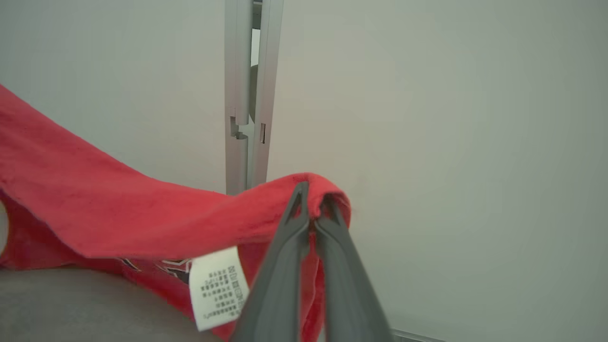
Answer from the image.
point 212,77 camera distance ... 38 cm
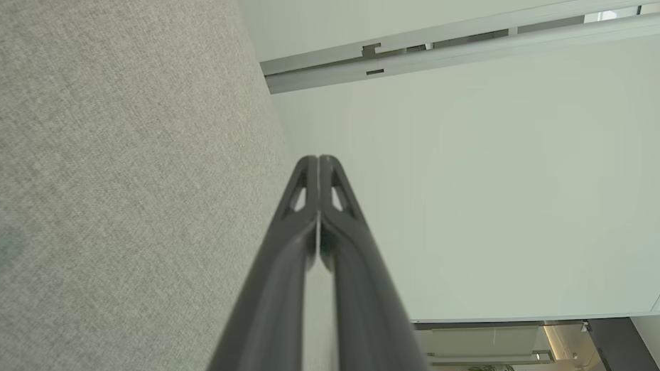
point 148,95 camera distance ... 19 cm
